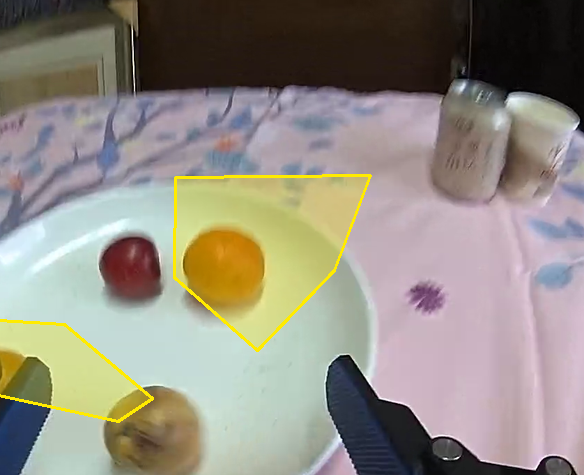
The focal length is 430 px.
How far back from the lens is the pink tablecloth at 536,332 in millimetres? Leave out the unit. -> 244
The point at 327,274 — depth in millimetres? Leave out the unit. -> 250
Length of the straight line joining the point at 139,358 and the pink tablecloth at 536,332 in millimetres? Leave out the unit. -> 248
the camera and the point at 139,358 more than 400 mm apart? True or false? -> False
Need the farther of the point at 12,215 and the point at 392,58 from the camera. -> point at 392,58
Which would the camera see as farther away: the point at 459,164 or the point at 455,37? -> point at 455,37
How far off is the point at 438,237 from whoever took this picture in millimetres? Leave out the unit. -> 321
